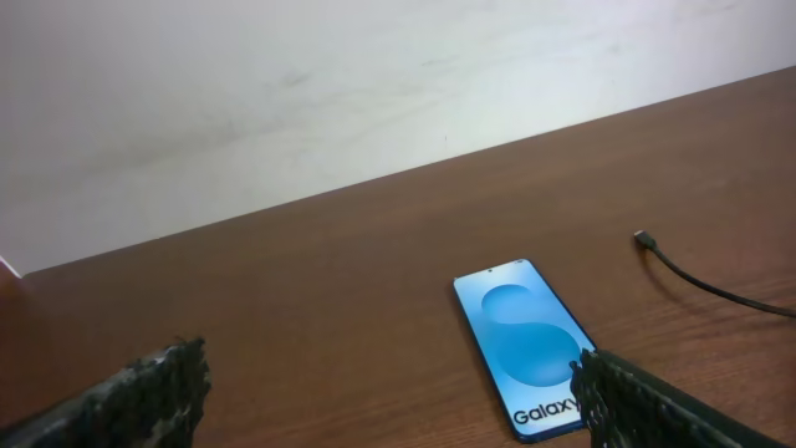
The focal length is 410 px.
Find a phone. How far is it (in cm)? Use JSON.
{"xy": [531, 337], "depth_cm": 29.9}
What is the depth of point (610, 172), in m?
0.482
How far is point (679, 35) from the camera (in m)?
0.584
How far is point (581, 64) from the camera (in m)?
0.590
